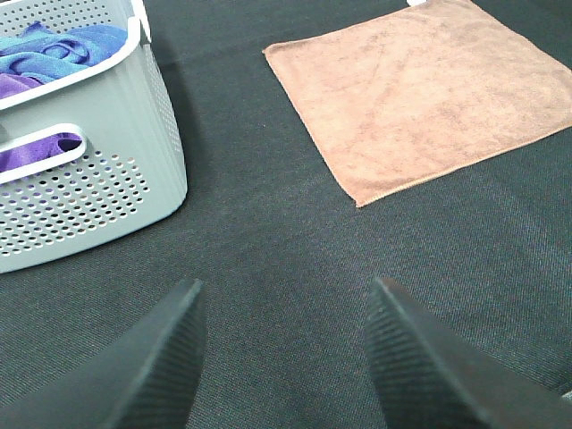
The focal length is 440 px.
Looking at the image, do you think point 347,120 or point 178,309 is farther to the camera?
point 347,120

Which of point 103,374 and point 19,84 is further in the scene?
point 19,84

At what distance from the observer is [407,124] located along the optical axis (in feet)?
1.69

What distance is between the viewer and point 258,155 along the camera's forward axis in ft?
1.67

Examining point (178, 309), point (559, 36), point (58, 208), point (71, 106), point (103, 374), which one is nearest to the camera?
point (103, 374)

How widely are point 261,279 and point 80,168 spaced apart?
0.18 metres

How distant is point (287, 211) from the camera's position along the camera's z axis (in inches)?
17.80

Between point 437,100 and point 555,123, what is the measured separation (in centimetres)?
12.8

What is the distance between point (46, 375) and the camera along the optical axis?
0.37 metres

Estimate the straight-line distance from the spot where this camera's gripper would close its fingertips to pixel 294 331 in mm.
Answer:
263

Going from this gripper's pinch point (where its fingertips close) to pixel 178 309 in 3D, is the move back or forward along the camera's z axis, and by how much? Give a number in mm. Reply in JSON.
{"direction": "back", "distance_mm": 24}

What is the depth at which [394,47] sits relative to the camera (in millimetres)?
616

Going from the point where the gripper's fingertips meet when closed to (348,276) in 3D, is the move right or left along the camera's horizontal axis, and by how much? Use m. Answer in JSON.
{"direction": "right", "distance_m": 0.058}

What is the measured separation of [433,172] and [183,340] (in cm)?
41.3

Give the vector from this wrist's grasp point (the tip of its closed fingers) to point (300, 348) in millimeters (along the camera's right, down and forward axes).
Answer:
(13, 93, 240)

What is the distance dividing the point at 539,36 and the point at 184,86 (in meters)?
0.48

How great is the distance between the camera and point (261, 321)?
37.9 cm

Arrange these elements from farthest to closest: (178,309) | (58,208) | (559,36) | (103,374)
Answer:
1. (559,36)
2. (58,208)
3. (178,309)
4. (103,374)

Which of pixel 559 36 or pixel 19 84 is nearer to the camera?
pixel 19 84

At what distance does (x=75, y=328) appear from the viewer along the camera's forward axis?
0.39 metres

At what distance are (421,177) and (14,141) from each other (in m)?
0.37

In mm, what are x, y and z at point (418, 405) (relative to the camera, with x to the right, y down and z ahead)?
(25, 39, 83)

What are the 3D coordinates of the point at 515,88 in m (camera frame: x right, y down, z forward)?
(0.278, -0.128, 0.536)

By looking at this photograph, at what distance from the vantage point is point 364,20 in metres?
0.67

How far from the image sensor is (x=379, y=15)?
2.210 ft

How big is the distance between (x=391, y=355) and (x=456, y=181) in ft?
1.28

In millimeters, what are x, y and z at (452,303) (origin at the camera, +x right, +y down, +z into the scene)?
(141, 91, 372)
